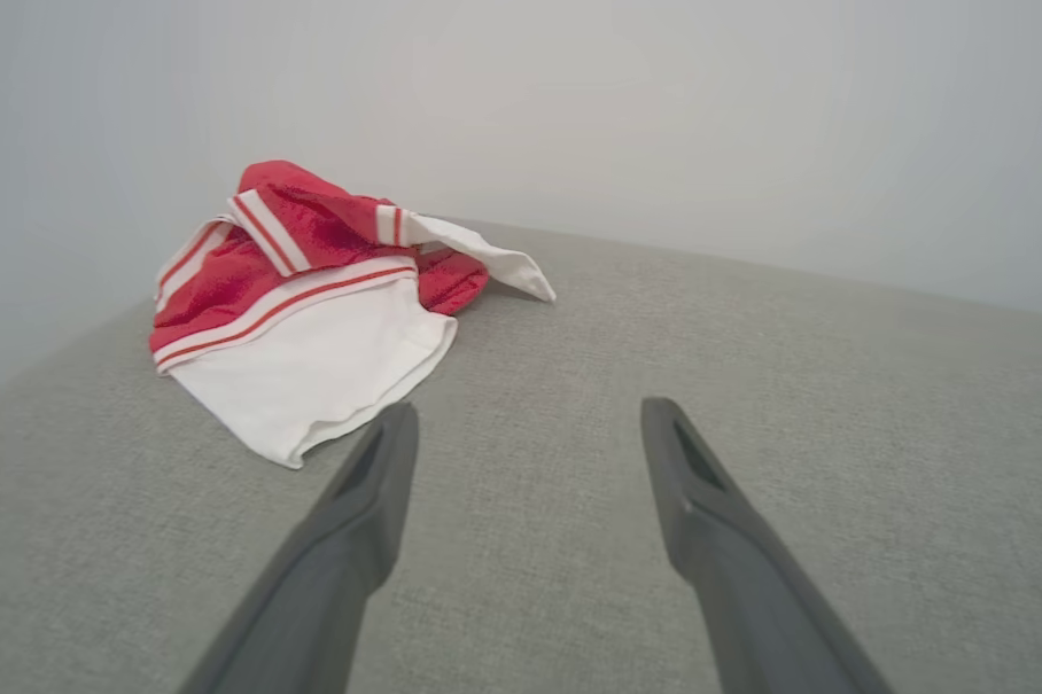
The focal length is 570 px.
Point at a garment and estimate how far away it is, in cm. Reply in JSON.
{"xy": [310, 305], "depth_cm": 33.9}
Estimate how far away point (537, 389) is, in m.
0.316
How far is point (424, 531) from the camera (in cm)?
24.4
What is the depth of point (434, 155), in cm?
69.1
